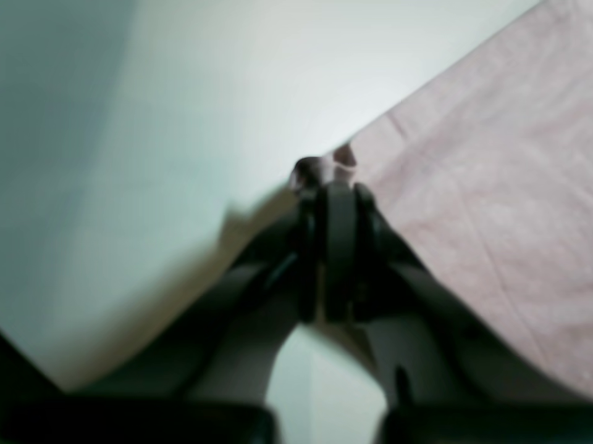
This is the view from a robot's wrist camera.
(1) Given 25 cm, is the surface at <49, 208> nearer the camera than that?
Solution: Yes.
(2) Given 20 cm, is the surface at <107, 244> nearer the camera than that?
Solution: Yes.
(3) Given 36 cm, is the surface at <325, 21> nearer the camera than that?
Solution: Yes.
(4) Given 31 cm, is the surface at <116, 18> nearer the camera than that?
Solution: Yes.
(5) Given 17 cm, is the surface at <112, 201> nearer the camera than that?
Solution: Yes.
